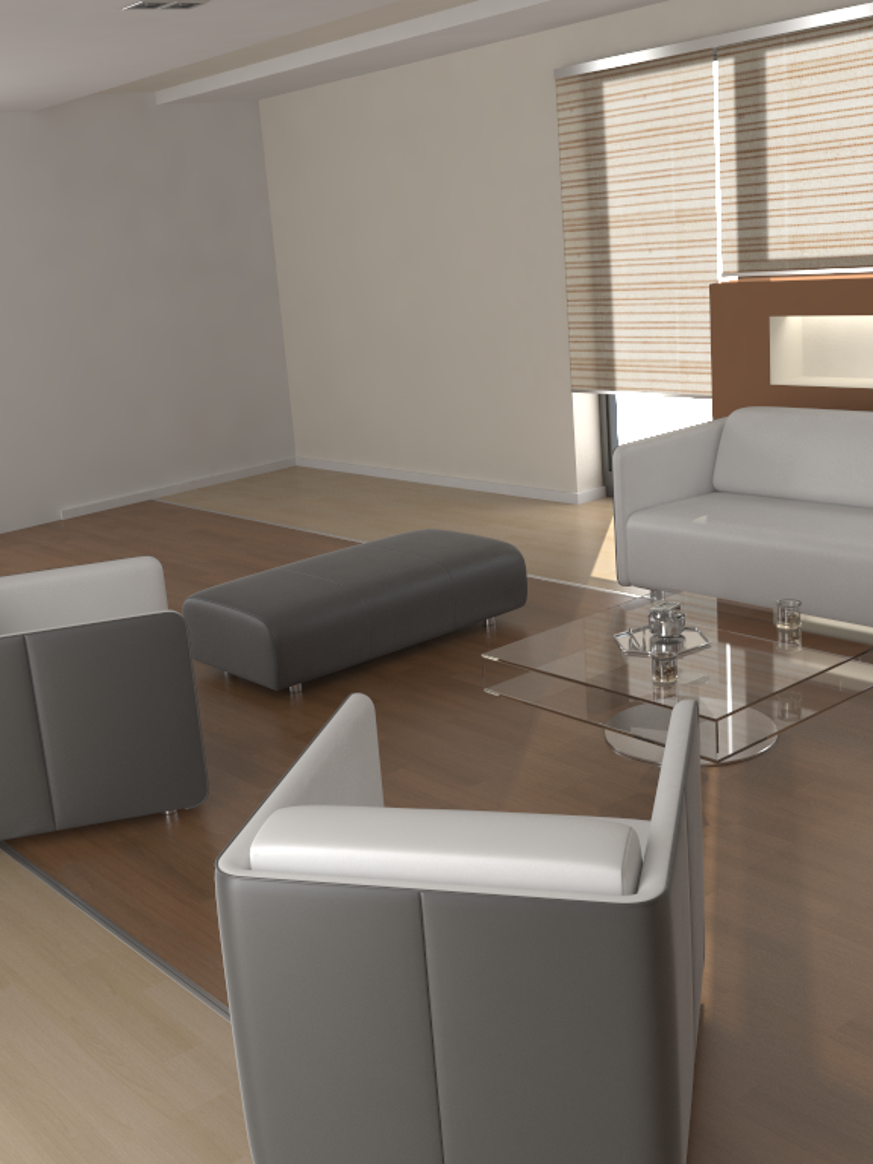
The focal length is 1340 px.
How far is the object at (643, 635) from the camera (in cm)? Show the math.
Endpoints: (615, 642), (708, 640)
Physical size ≈ 29.2 cm
Size in pixels = sqrt((708 - 615)^2 + (642 - 640)^2) = 93 px
Depth = focal length * physical size / size in pixels = 1340 * 29.2 / 93 = 420.7 cm
